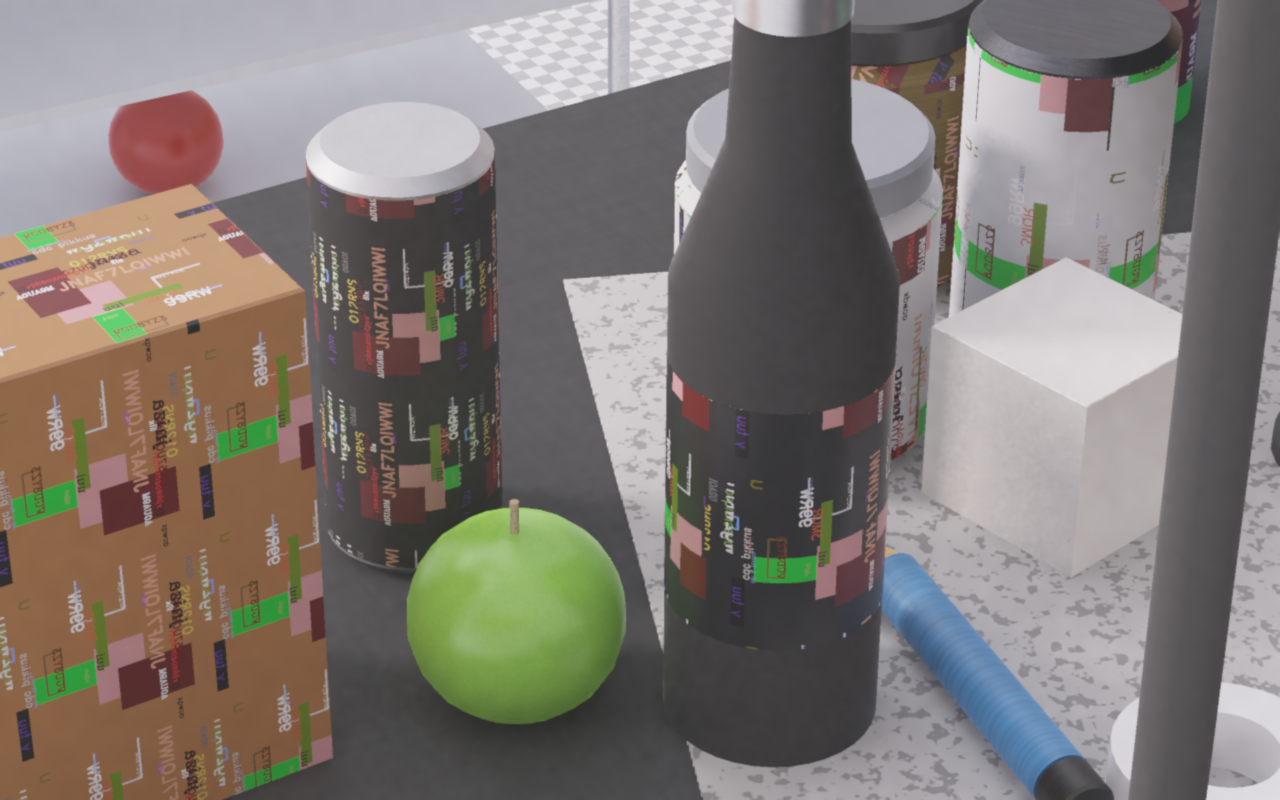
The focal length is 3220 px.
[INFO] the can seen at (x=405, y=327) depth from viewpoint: 90.7 cm
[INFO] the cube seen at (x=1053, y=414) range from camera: 93.5 cm
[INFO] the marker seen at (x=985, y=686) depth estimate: 88.5 cm
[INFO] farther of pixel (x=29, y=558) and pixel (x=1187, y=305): pixel (x=29, y=558)
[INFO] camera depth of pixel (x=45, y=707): 82.0 cm
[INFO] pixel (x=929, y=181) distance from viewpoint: 96.5 cm
